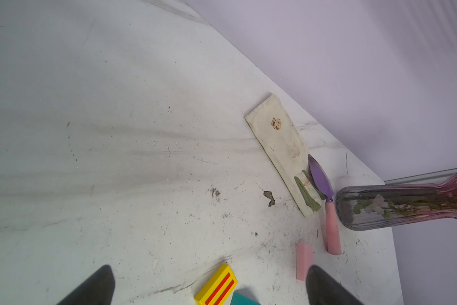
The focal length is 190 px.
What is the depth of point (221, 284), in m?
0.252
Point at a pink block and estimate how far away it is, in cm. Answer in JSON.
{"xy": [305, 251], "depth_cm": 35.5}
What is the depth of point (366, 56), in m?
0.401
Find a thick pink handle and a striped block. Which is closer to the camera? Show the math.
Thick pink handle: at (331, 221), depth: about 41.2 cm
Striped block: at (210, 299), depth: about 23.9 cm
Comparison: 23.9 < 41.2
Closer: striped block
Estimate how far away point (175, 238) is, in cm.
25.0
